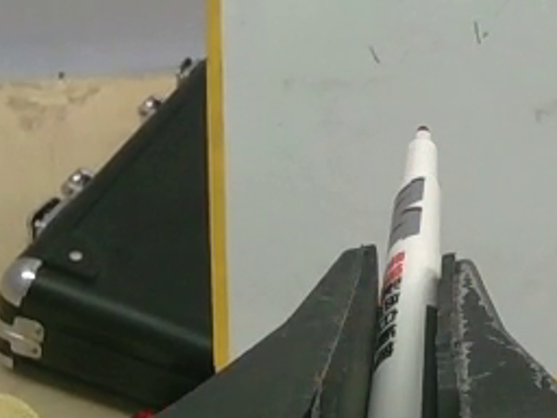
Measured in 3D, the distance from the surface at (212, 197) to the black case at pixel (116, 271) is 3.2 inches.
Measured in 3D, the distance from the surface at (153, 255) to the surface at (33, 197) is 5.5 inches.
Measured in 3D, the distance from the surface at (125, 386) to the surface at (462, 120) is 7.9 inches.
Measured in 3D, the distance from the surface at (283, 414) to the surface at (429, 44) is 11.3 inches.
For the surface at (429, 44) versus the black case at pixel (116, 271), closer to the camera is the surface at (429, 44).
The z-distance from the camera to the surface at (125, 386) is 16.6 inches.
